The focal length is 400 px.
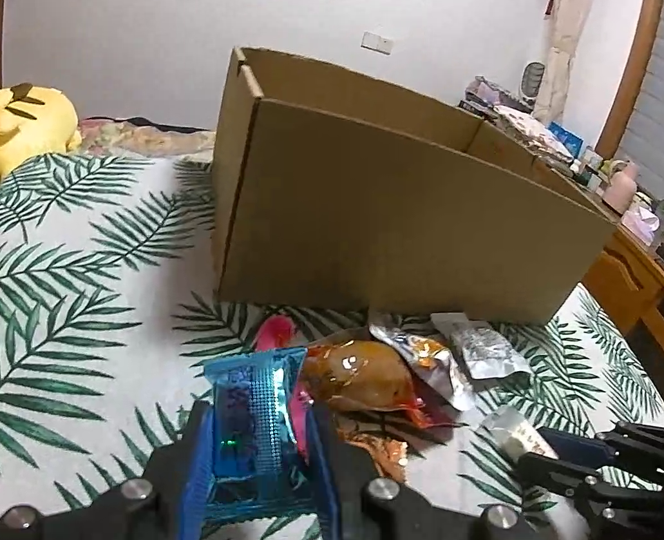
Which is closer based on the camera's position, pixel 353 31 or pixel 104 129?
pixel 104 129

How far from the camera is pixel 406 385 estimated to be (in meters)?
0.19

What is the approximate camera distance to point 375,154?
190 millimetres

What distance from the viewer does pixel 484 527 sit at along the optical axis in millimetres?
65

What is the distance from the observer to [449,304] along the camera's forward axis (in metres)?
0.28

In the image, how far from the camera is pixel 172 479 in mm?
74

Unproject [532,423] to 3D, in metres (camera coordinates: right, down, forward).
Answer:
(0.146, 0.101, 0.238)

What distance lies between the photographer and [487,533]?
0.206 ft

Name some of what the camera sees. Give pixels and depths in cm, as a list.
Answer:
- crinkly blue foil snack packet (253, 432): 11.1 cm
- open brown cardboard box (396, 219): 22.0 cm

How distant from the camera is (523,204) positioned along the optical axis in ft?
0.77

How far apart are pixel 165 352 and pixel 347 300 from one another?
0.391 feet

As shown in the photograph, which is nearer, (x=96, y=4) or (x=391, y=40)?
(x=96, y=4)

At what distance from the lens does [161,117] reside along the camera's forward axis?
1.79 meters

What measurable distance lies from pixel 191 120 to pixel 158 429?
200.2 cm

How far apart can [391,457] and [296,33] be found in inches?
79.28

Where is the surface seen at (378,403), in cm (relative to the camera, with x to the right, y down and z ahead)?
(2.3, 6.2, 17.8)

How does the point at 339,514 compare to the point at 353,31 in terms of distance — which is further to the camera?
the point at 353,31

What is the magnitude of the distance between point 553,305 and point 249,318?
274mm
